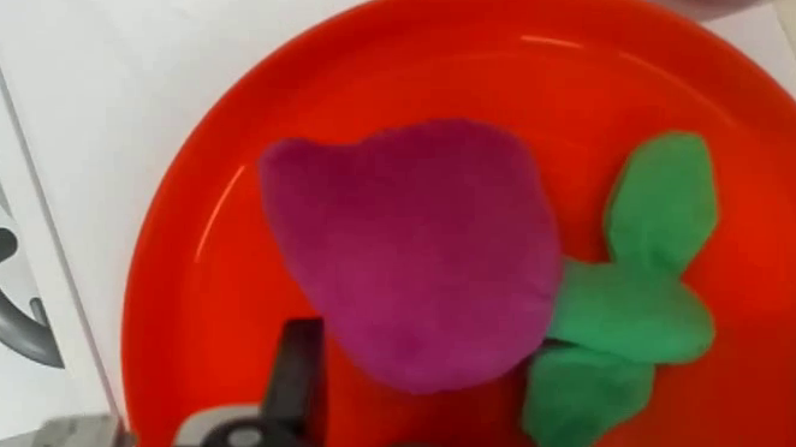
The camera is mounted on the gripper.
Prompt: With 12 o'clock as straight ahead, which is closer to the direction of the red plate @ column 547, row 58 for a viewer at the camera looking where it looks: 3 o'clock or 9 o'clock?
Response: 3 o'clock.

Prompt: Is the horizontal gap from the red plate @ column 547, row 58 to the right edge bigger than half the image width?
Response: No.

